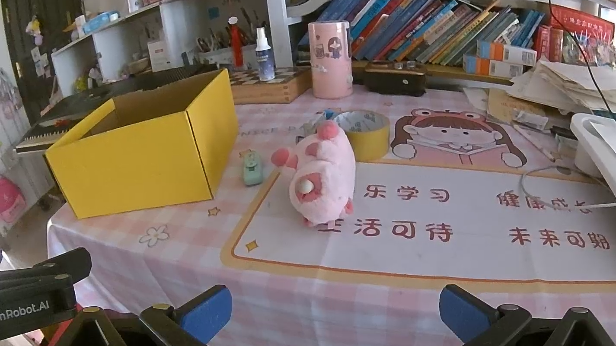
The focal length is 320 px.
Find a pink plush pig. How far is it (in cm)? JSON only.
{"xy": [322, 178], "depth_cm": 30.2}
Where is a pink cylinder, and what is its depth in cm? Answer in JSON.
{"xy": [331, 59], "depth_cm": 60.8}
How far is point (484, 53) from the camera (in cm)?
64.6
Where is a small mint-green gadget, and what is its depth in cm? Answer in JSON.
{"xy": [252, 167], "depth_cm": 41.4}
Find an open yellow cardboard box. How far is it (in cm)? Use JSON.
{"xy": [143, 158], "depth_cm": 33.7}
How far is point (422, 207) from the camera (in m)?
0.35
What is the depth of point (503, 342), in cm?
6.5
